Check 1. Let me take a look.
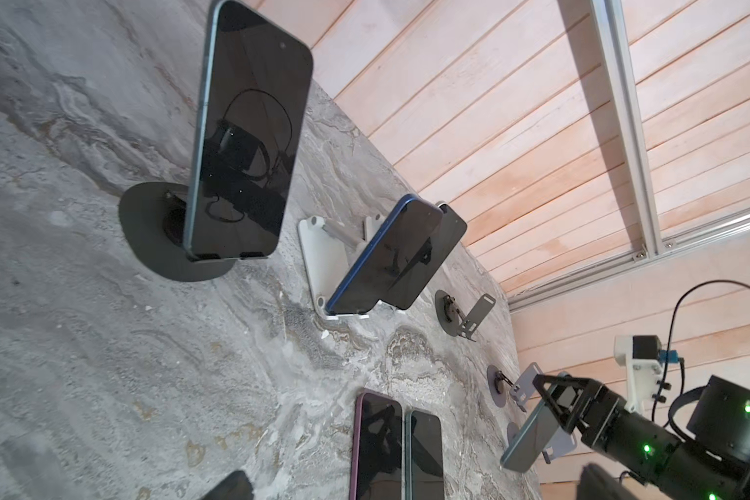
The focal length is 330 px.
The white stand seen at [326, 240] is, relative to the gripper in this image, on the left.
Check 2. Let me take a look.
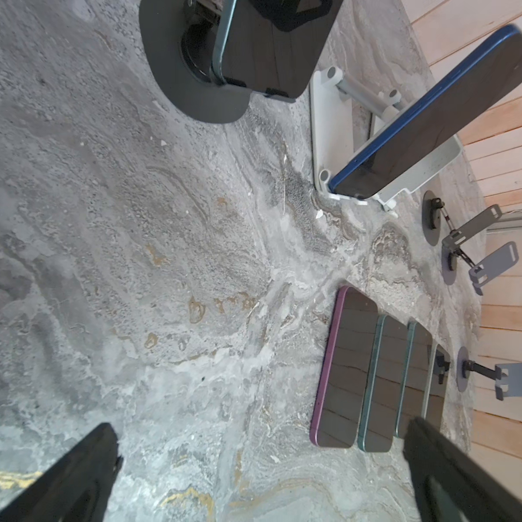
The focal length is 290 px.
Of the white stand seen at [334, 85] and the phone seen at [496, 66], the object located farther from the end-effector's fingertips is the white stand.
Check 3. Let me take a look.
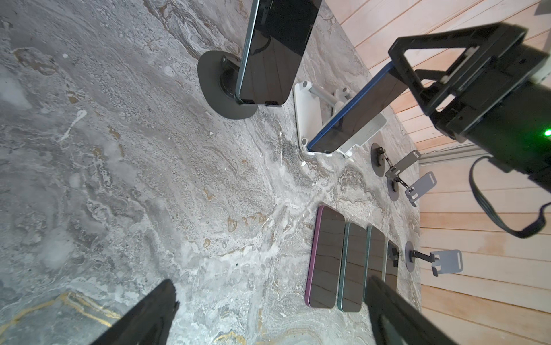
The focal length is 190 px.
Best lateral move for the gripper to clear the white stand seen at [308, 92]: left.
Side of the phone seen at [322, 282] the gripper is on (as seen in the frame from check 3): left
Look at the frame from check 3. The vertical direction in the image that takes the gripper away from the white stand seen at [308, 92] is down.
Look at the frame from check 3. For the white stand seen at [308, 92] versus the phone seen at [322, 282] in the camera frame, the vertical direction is up.
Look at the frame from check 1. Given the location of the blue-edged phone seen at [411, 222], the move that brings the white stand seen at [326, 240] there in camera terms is 4.1 in right, 0.2 in up and 3.1 in back.
